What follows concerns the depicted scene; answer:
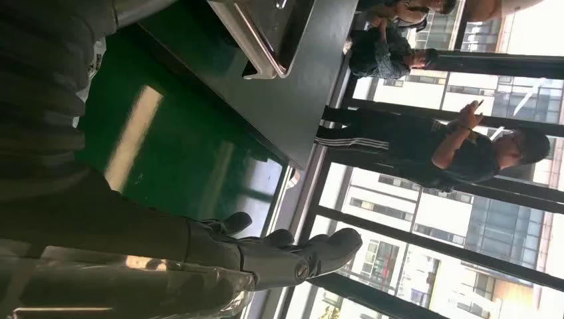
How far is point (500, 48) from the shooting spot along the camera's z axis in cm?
236.2

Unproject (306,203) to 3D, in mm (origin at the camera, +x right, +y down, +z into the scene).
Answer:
(205, 323, 2330)

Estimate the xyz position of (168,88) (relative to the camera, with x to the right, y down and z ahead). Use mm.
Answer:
(-156, -104, 397)

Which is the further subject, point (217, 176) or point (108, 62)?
point (217, 176)

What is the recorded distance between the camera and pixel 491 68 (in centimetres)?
220.2

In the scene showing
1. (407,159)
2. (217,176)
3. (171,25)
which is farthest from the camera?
(407,159)

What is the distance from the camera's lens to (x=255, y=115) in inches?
18.83

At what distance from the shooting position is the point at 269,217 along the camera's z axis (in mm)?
723

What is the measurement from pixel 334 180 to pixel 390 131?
90.1 centimetres

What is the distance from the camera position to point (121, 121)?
1.141 feet

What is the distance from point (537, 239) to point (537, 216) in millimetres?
158

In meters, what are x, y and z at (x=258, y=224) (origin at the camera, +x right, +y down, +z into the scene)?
(-0.054, 0.145, 0.683)

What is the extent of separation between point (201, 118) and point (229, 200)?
182mm

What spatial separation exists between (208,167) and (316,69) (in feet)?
1.088

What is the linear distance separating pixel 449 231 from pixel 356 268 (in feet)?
2.528

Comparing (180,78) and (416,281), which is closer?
(180,78)

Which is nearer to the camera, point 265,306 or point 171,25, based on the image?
point 171,25

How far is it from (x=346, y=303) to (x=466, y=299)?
2.809 feet

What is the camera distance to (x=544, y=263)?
1.919 meters

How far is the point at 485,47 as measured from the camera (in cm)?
241.9

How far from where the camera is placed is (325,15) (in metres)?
0.623

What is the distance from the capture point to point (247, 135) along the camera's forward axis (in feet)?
1.907

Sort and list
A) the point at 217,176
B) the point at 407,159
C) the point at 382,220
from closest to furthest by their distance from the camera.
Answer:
the point at 217,176, the point at 407,159, the point at 382,220
